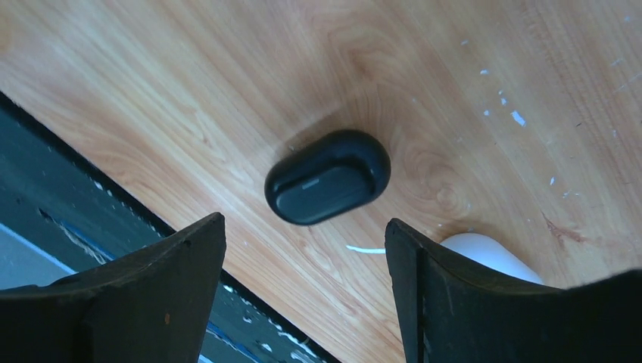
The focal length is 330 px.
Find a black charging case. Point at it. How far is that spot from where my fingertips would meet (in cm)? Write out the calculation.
Where the fingertips would meet: at (304, 219), depth ≈ 14.9 cm
Black charging case: at (331, 178), depth ≈ 14.9 cm
Ahead = object depth - fingertip depth = 14.9 - 14.9 = 0.0 cm
Right of the fingertips ≈ 1.2 cm
Down from the fingertips ≈ -1.9 cm
Total distance = √(ahead² + right² + down²) = √(0.0² + 1.2² + (-1.9)²) = 2.2 cm
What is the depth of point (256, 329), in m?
0.287
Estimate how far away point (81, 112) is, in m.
0.183
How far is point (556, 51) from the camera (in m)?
0.120
